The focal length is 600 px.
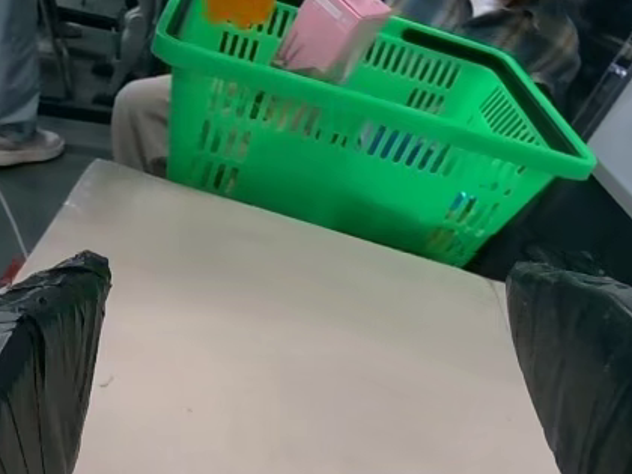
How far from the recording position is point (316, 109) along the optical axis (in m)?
0.525

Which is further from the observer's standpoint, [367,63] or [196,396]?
[367,63]

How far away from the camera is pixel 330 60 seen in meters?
0.585

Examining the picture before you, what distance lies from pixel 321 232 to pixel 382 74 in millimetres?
315

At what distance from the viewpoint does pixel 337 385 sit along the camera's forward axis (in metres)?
0.405

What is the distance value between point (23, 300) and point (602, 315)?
75mm

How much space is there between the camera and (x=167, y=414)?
13.30 inches

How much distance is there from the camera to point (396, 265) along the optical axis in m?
0.543

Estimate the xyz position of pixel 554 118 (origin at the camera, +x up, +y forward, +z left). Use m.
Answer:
(0.117, 0.613, -0.233)

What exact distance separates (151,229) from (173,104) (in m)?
0.124

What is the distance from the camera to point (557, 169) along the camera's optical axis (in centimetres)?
54.6

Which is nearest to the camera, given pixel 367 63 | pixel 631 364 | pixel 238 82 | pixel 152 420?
pixel 631 364

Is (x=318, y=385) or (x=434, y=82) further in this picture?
(x=434, y=82)

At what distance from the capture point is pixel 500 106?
0.718m

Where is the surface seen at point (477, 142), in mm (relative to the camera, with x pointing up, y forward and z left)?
(82, 533, -139)

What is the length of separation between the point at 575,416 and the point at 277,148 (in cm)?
47.8

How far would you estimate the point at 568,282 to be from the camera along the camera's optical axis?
9.1 centimetres

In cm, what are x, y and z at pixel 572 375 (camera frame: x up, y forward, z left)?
(-1.9, 8.7, -3.5)

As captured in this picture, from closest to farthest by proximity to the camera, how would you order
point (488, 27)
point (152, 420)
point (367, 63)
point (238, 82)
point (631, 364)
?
point (631, 364) → point (152, 420) → point (238, 82) → point (367, 63) → point (488, 27)

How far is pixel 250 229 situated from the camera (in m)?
0.512

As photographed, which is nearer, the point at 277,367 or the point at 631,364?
the point at 631,364

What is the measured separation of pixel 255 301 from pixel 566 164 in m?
0.303
